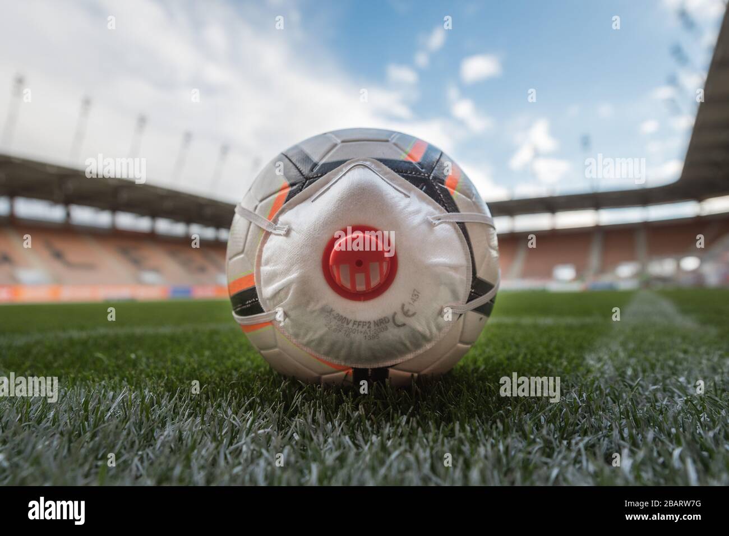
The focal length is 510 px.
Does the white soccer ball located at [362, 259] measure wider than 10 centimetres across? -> yes
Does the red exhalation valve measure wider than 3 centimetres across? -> yes
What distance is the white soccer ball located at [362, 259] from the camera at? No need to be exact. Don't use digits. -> thirty-six centimetres
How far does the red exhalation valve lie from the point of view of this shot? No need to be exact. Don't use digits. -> thirty-six centimetres
